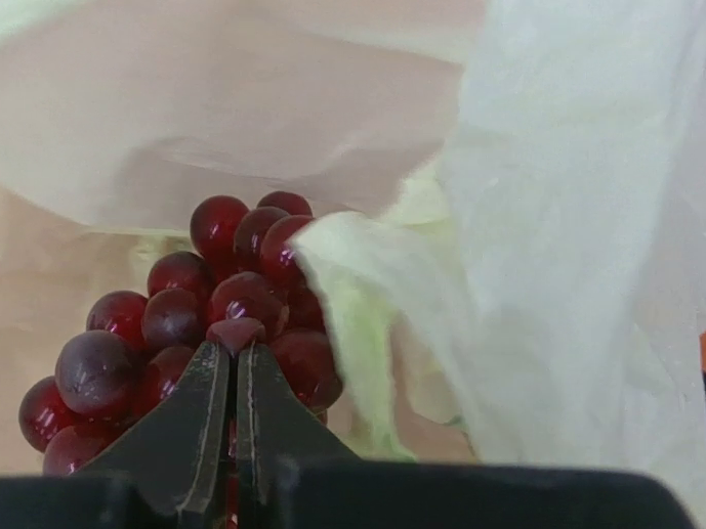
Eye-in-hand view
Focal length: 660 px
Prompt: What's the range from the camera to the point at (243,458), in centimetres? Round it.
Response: Approx. 8 cm.

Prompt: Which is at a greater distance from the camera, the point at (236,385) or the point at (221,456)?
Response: The point at (236,385).

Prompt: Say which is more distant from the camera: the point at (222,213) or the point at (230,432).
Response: The point at (222,213).

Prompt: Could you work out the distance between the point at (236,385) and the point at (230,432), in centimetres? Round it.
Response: Approx. 2 cm.

